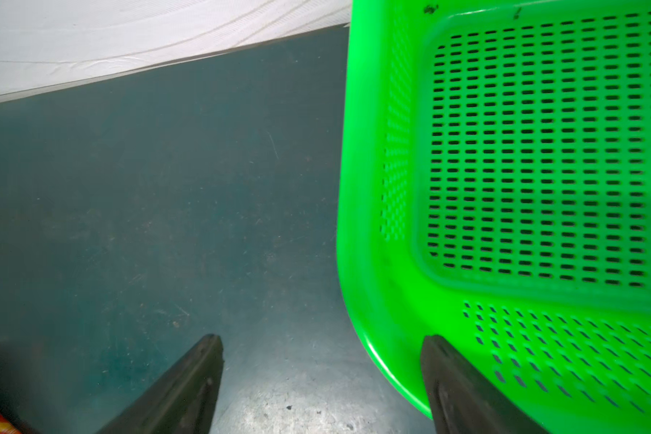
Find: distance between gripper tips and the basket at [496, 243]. 0.151 metres
